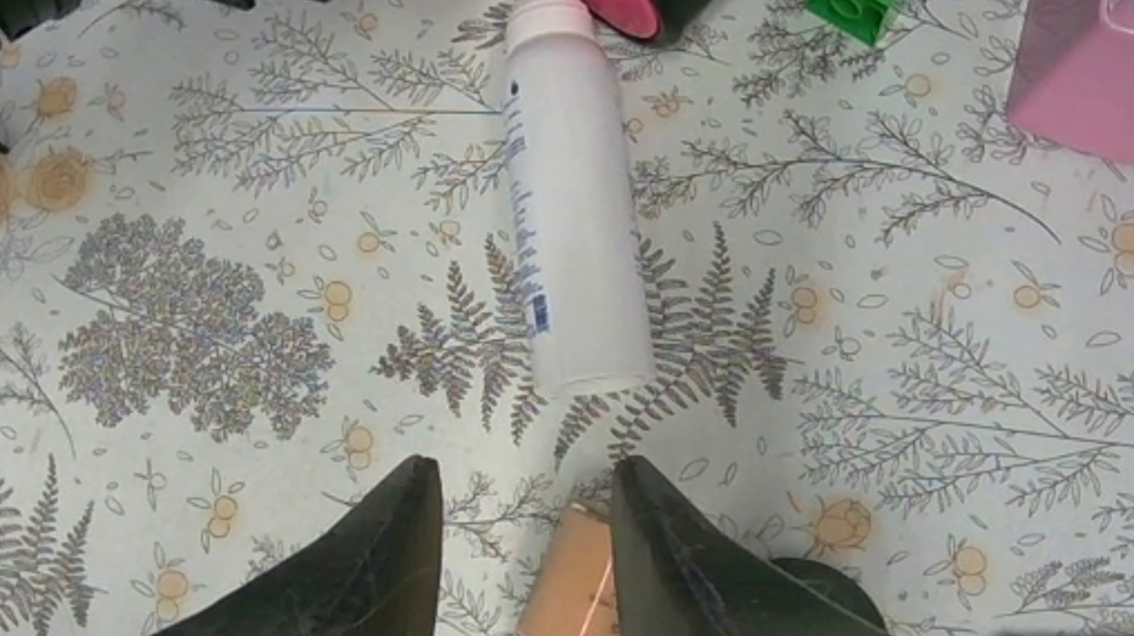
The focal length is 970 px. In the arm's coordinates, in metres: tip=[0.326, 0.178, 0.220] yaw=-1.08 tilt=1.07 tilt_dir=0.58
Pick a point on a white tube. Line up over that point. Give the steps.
White tube: pixel (588, 324)
Going straight down, the gripper lands at: (627, 518)
Offset right in the image ≈ -0.009 m
Offset up in the image ≈ 0.064 m
Image right, in the arm's axes = (cos(yaw), sin(yaw)) = (cos(-1.08), sin(-1.08)) = (0.471, -0.882)
Image up, in the arm's axes = (-sin(yaw), cos(yaw)) = (0.882, 0.471)
Move = offset right × image right + offset up × image up = -0.009 × (0.471, -0.882) + 0.064 × (0.882, 0.471) = (0.052, 0.038) m
Goal = tip + move = (0.326, 0.178) + (0.052, 0.038) = (0.378, 0.216) m
Distance to move = √(0.052² + 0.038²) = 0.064 m
Lined up before moving (within 0.02 m)? 0.064 ≥ 0.02, so no
